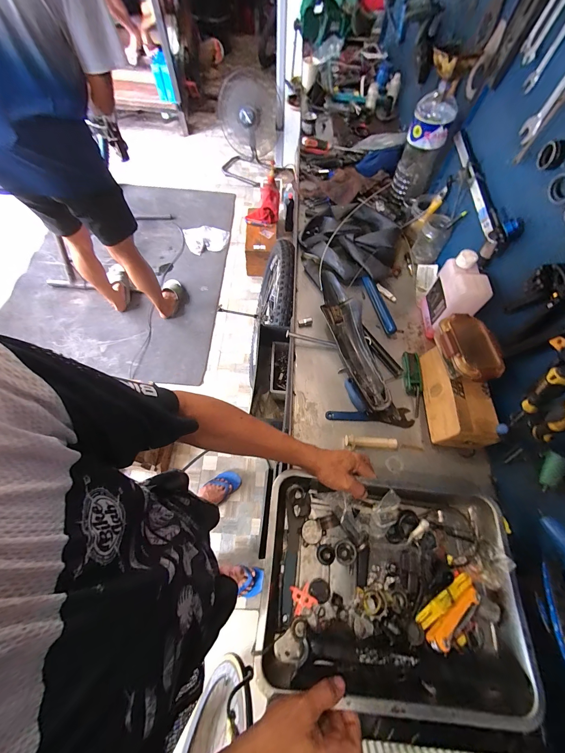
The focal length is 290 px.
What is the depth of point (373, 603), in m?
0.42
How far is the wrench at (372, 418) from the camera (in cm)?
64.4
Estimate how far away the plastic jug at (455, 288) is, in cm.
67.9
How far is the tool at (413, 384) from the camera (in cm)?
67.4
